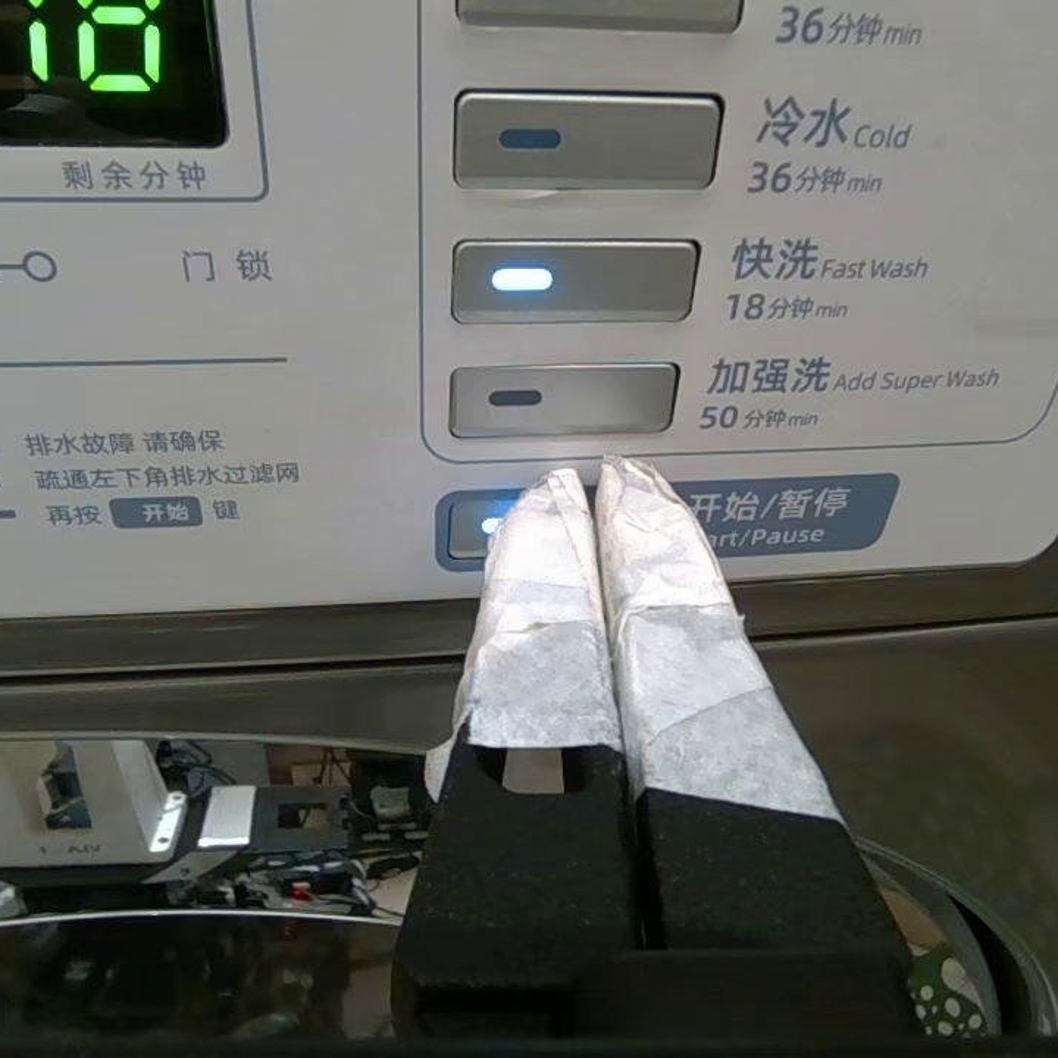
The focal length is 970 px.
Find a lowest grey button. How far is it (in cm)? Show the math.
Position in the image: (563, 398)
Endpoints: (449, 402), (673, 397)
Apparent size = sqrt((673 - 449)^2 + (402 - 397)^2) = 224 px
Physical size: about 3.0 cm
Distance = focal length * physical size / apparent size = 970 * 3.0 / 224 = 13.0 cm
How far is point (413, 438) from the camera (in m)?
0.126
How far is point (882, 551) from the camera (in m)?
0.153
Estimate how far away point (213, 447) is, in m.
0.123
